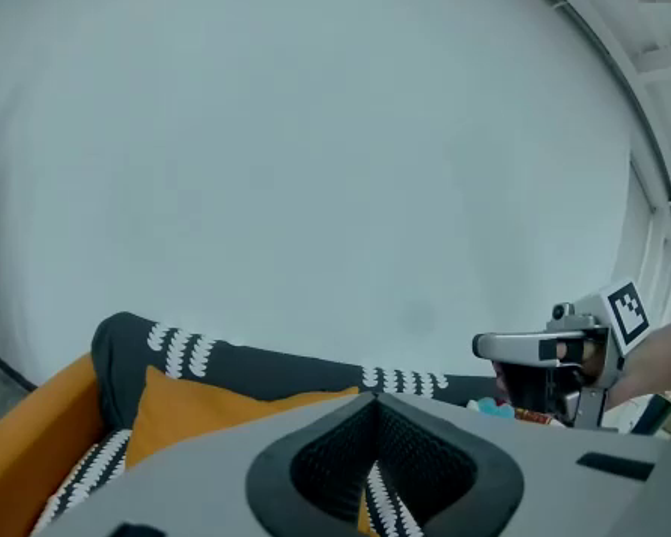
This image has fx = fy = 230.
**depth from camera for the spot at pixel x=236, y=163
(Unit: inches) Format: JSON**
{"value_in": 21.4}

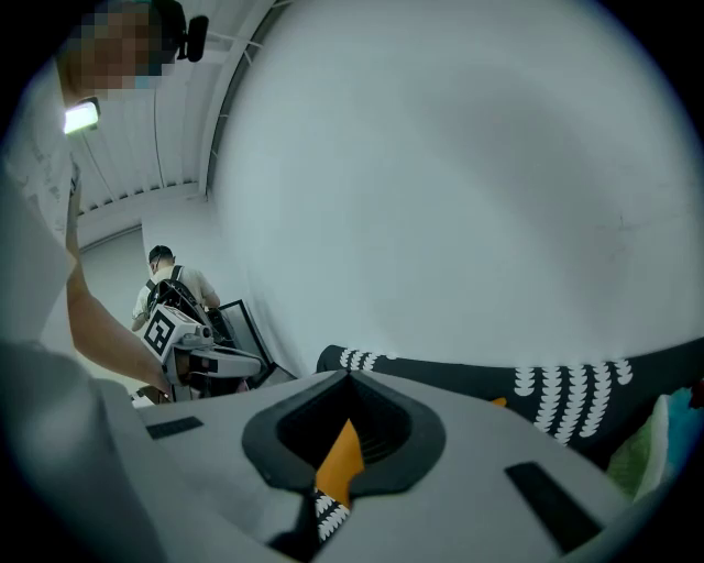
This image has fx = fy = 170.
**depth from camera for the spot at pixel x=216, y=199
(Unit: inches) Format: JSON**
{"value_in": 61.5}

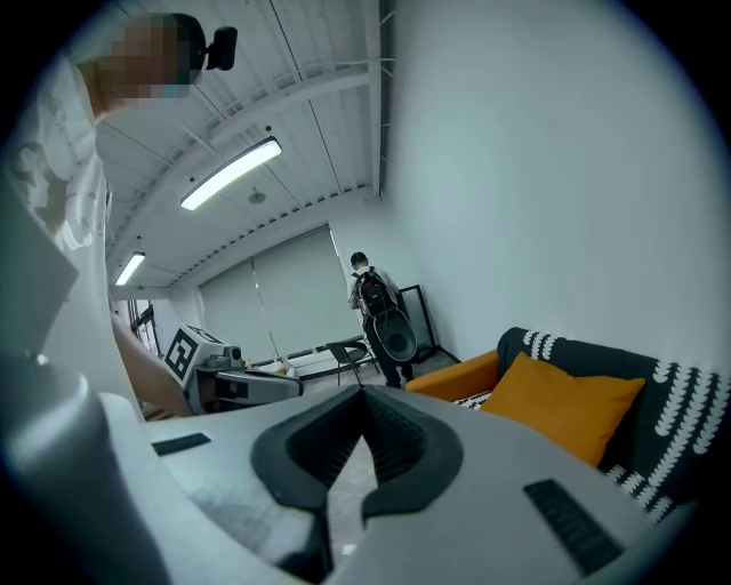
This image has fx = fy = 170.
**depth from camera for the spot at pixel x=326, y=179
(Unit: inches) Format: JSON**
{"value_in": 84.6}

